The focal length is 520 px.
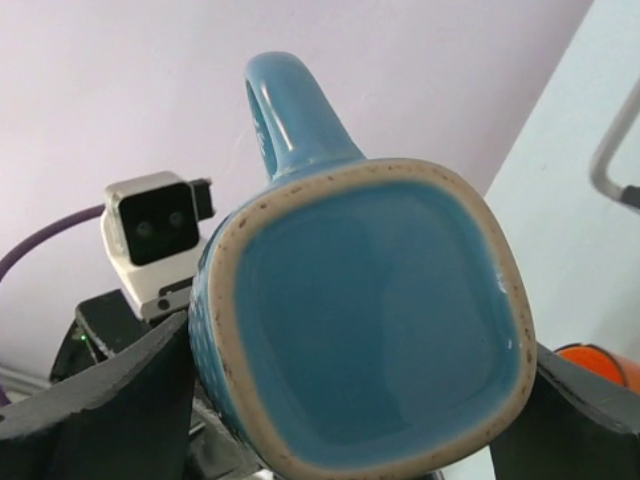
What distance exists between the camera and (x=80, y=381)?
3.75 inches

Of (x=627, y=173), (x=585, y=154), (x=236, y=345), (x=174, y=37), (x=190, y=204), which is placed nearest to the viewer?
(x=236, y=345)

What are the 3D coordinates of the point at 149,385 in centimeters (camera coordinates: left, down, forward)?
(3.3, 2.8, 10.0)

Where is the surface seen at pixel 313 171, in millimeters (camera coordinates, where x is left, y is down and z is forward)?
(1, -11, 87)

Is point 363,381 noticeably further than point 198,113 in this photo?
No

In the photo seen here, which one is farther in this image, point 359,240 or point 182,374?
point 182,374

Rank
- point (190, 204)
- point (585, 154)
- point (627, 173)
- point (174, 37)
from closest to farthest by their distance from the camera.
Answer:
point (190, 204) < point (627, 173) < point (585, 154) < point (174, 37)

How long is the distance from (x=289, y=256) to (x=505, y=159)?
26.32 inches

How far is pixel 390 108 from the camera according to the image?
0.724 meters

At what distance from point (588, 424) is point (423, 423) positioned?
0.024m

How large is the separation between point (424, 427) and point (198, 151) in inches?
27.16

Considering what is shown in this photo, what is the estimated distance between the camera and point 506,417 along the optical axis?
80 millimetres

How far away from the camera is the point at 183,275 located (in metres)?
0.288

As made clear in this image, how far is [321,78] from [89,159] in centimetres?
33.3

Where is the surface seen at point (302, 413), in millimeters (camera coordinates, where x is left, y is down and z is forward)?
(3, 26, 77)

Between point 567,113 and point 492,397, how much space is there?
593 mm

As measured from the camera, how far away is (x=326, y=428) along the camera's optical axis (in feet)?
0.254

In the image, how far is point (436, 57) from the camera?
27.87 inches

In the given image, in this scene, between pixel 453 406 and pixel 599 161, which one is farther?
pixel 599 161

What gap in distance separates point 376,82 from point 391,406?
0.682m

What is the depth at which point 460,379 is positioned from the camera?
0.264 ft

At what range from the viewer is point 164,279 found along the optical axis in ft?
0.930

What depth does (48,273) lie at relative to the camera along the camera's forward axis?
0.761 metres
